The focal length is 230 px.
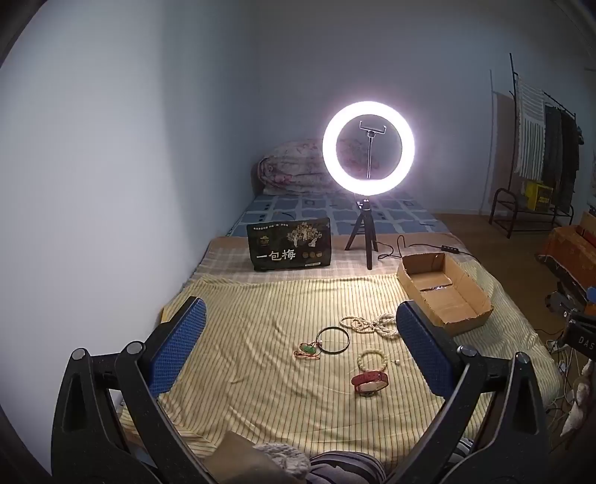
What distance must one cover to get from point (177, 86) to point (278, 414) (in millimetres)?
836

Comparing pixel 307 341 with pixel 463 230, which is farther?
pixel 463 230

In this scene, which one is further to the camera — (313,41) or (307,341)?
(313,41)

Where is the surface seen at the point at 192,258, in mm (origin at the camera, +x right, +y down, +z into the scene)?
(-337, 75, 677)

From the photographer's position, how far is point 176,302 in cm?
51.8

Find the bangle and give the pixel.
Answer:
(332,339)

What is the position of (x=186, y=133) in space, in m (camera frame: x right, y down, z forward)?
(-0.349, -0.318, 0.609)

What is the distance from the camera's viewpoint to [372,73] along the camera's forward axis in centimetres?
143.4

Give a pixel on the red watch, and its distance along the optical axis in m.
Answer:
(369, 381), 0.297 m

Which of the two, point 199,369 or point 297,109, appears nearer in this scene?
point 199,369

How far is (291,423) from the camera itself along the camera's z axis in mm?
277

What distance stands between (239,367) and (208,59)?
39.61 inches

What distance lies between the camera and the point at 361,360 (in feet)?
1.25

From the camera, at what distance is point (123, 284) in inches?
14.64

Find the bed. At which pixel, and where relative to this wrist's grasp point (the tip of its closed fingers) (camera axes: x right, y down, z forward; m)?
[260,298], offset (-0.094, 0.124, 0.429)

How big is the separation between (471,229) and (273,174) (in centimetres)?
171.3

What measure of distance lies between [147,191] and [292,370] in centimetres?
50.6

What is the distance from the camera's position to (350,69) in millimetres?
1432

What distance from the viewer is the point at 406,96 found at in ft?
4.91

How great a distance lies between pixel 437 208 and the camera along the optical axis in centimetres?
191.8
